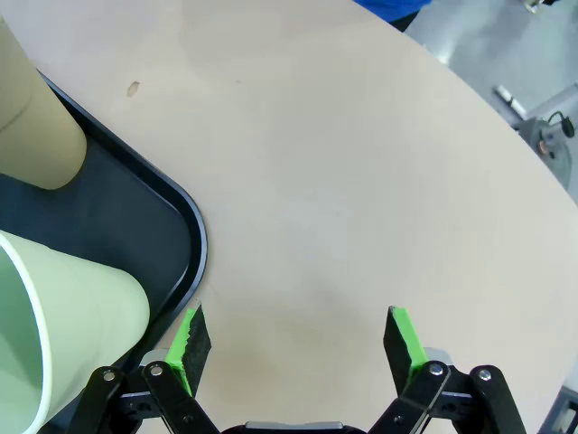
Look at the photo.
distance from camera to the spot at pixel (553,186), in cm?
31.1
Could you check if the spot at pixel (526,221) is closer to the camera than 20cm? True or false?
false
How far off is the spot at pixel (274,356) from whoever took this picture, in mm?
241
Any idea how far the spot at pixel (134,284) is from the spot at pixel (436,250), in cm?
25.2
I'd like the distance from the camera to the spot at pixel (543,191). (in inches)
12.0
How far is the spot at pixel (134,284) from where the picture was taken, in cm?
21.9
